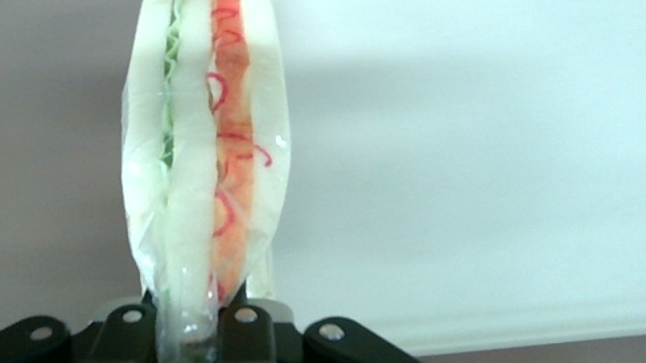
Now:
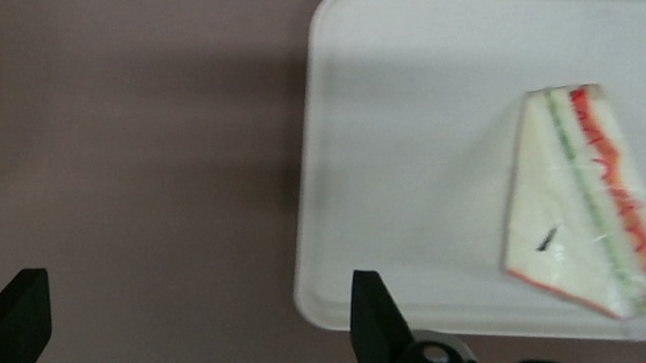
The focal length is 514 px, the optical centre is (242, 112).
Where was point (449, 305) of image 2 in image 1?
[402, 318]
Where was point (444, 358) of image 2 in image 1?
on the gripper
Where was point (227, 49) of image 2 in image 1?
[73, 18]
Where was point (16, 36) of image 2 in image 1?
out of view
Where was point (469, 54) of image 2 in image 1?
out of view
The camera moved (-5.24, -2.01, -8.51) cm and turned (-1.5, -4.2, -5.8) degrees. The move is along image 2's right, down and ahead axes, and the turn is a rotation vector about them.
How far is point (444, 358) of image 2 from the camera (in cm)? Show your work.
In image 1: it moves with the camera, so can't triangulate
Depth by eye ≈ 10.1 cm
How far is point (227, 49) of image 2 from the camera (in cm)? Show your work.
In image 1: (73, 18)
Lens distortion: small
With the camera's turn undone = (73, 18) rotated by (1.5, 4.2, 5.8) degrees = (124, -8)
Shift in x = 124 - 227 = -103 px
Pixels from centre = 124 - 242 = -118 px
Depth = (focal length * move right - pixels from centre * move ahead) / shift = (514 * (-5.24) - (-118) * (-8.51)) / (-103) = (-2693.36 - 1004.18) / (-103) = -3697.54 / (-103) = 35.9 cm
